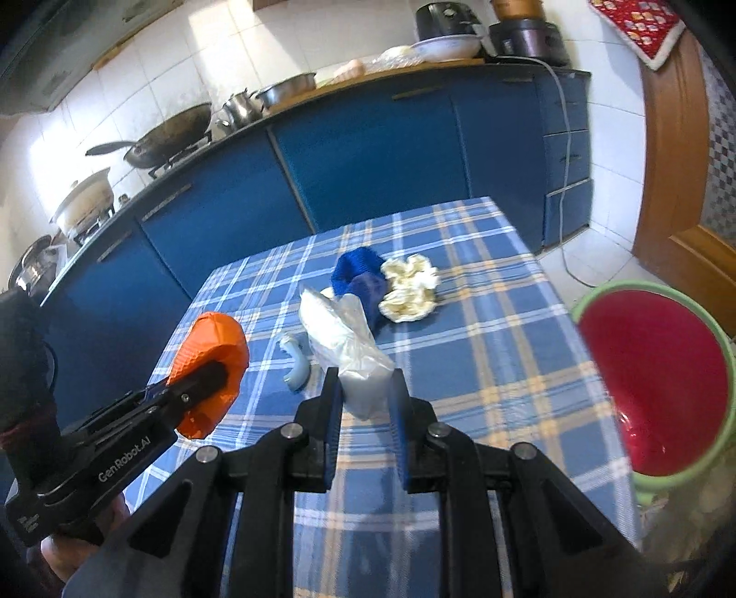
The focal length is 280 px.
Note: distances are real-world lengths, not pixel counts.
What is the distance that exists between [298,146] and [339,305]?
0.554 meters

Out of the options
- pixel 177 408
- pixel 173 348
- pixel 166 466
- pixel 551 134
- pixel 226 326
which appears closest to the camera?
pixel 177 408

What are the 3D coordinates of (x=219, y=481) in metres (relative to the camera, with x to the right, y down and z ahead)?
(-0.040, 0.049, 0.059)

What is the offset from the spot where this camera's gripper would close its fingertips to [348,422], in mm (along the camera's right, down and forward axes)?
(-14, 59, 86)

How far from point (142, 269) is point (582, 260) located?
5.153ft

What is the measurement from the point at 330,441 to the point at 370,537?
130 millimetres

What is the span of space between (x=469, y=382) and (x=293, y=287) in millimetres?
276

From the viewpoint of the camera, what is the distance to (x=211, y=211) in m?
0.566

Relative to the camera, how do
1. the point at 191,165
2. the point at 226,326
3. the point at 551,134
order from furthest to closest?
the point at 551,134 > the point at 191,165 > the point at 226,326

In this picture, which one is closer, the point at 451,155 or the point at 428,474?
the point at 428,474

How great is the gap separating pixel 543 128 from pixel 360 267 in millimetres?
951

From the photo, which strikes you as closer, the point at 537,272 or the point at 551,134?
the point at 537,272

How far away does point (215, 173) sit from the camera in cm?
52.0

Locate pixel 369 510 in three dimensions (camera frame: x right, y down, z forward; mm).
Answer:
(4, 141, 156)

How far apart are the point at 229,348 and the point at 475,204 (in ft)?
1.324

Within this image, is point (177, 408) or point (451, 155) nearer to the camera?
point (177, 408)

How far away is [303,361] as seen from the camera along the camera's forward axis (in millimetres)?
266

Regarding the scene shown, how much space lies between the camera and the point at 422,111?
1.908 feet

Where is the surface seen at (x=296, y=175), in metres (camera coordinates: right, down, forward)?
(-0.156, -0.297, 0.591)

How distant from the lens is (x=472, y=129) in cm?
64.5

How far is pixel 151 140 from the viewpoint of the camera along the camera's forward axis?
495mm

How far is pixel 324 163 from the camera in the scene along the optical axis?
59.6 cm

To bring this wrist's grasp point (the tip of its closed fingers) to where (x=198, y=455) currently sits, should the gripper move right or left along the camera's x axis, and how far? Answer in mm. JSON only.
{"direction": "left", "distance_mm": 49}

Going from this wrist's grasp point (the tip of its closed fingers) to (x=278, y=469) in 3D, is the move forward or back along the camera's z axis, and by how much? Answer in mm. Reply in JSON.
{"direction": "back", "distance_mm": 68}

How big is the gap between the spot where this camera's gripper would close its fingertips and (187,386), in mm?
104

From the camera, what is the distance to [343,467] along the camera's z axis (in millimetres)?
186

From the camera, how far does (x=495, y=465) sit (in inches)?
2.57
